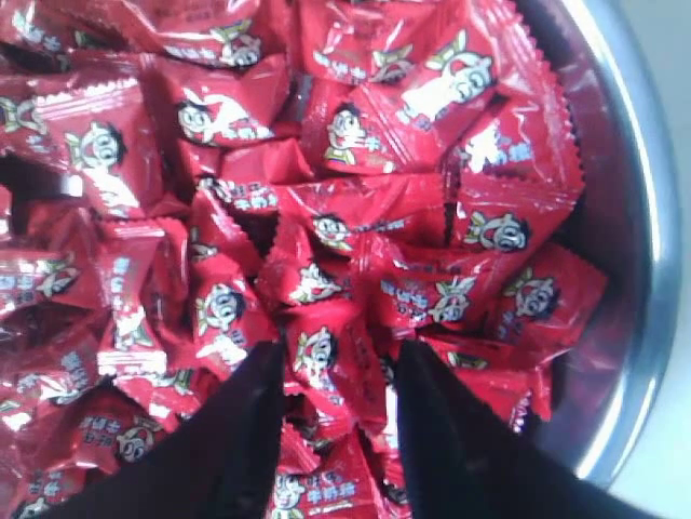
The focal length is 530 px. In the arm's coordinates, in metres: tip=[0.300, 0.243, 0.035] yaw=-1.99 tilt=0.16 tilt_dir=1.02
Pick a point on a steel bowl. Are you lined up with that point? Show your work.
Steel bowl: pixel (622, 227)
Going straight down, the gripper lands at: (354, 328)
Offset right in the image ≈ 0.061 m
Offset up in the image ≈ 0.034 m
Image right, in the arm's axes = (cos(yaw), sin(yaw)) = (cos(-1.99), sin(-1.99)) = (-0.407, -0.913)
Image up, in the arm's axes = (-sin(yaw), cos(yaw)) = (0.913, -0.407)
Move = offset right * image right + offset up * image up = 0.061 * (-0.407, -0.913) + 0.034 * (0.913, -0.407) = (0.006, -0.070) m
New position = tip + move = (0.300, 0.243) + (0.006, -0.070) = (0.306, 0.173) m
Distance to move = sqrt(0.006^2 + (-0.070)^2) = 0.070 m
Lined up (within 0.02 m)? 0.070 >= 0.02, so no
